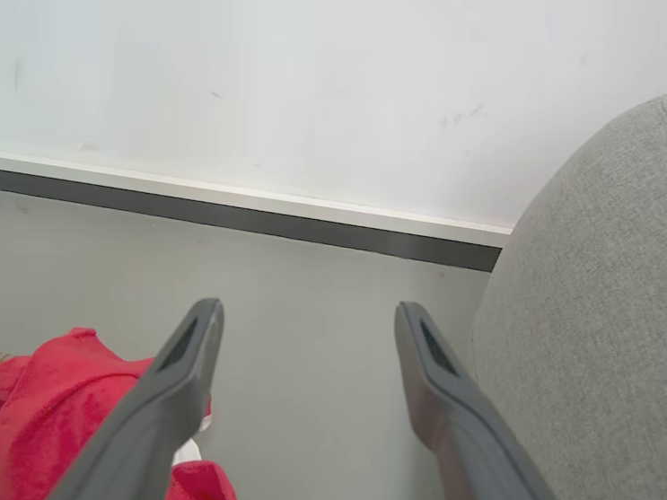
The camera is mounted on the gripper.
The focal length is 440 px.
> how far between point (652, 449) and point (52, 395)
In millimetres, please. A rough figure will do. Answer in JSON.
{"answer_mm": 296}
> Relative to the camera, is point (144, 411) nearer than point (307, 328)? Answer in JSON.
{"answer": true}
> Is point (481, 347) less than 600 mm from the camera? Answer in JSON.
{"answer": true}
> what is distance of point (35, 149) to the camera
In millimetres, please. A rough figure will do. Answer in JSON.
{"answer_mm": 628}
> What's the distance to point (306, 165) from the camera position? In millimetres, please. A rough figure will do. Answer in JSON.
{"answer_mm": 572}
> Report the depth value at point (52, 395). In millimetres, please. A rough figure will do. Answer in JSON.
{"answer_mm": 247}
